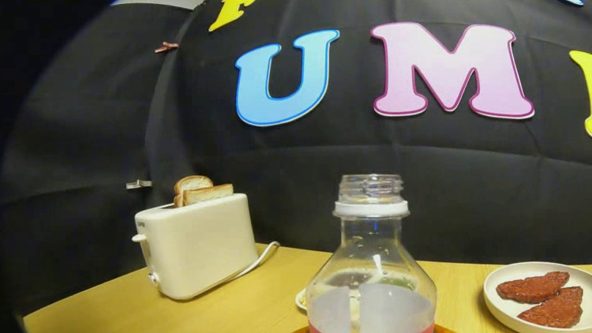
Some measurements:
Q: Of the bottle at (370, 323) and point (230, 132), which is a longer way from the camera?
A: point (230, 132)
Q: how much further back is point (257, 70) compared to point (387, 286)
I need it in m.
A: 0.628
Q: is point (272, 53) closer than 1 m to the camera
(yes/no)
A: Yes
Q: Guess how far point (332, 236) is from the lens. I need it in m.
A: 0.563
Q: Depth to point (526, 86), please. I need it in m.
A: 0.360
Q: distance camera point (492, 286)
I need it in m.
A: 0.239
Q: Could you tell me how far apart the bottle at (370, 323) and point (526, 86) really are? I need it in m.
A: 0.587
